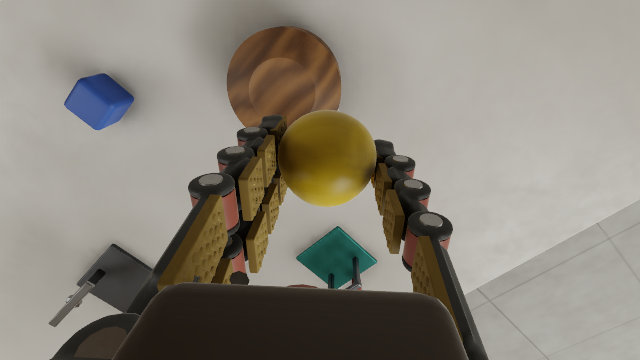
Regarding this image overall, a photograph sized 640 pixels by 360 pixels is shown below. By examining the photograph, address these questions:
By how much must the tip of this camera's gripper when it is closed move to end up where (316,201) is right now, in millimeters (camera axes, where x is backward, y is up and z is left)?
(18, -17, 5)

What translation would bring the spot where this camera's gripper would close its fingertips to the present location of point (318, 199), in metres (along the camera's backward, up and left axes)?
(0.020, -0.016, 0.004)

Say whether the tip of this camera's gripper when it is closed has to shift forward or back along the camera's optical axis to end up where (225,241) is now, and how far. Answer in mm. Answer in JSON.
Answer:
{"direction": "back", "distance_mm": 64}

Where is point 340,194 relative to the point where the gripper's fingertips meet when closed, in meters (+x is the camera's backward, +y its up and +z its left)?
(0.022, -0.013, -0.006)

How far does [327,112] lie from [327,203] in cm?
4.4

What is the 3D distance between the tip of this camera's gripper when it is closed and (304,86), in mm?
175

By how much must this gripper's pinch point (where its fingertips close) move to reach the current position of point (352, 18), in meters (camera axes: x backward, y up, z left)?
(-0.167, 0.165, -0.031)

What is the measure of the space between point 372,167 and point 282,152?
1.71 inches

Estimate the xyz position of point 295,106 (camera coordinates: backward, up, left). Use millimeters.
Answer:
(-329, 77, 26)

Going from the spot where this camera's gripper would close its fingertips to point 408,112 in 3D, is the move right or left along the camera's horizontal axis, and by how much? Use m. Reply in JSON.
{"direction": "right", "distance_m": 0.102}

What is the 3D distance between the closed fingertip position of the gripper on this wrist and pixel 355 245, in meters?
0.318

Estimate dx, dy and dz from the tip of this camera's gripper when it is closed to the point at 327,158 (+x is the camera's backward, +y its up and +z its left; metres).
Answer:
(0.031, 0.003, 0.000)

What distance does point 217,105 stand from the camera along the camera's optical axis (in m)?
0.386

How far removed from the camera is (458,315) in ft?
0.247

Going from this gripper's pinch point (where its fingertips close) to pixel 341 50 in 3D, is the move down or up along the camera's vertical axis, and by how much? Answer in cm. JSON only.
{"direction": "up", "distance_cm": 13.7}

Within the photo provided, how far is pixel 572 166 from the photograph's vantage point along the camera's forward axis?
399mm

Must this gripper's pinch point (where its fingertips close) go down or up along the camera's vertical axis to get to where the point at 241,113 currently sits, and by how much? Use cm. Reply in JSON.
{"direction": "up", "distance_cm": 6.5}

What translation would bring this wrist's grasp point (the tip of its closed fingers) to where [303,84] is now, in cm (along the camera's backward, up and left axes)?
(-14.9, 9.0, 2.0)

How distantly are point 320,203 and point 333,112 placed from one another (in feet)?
0.145

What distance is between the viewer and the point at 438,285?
8.4 cm
